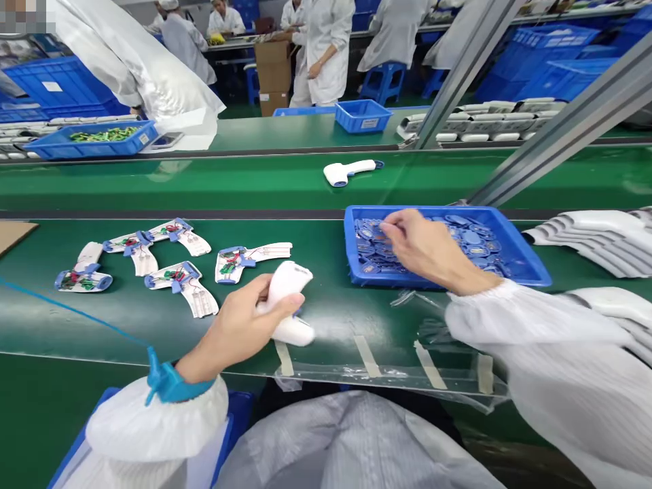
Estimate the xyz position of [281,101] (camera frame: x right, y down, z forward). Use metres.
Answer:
(-0.489, -2.128, 2.270)

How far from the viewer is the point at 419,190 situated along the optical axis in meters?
0.817

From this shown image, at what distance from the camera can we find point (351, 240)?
351 mm

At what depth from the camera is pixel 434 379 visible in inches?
12.00

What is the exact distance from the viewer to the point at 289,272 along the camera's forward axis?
0.235 m

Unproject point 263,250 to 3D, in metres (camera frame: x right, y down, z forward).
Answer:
(-0.119, 0.016, 0.385)

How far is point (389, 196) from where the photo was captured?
868 millimetres

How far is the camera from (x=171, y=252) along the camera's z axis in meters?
0.376

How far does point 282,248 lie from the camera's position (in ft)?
1.300

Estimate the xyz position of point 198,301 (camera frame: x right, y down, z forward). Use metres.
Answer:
(-0.209, 0.127, 0.317)

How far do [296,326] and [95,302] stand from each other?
0.366 metres

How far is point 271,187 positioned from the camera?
45.24 inches

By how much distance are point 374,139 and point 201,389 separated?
3.134ft

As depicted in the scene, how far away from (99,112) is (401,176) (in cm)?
225.9

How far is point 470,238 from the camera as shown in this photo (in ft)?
1.299
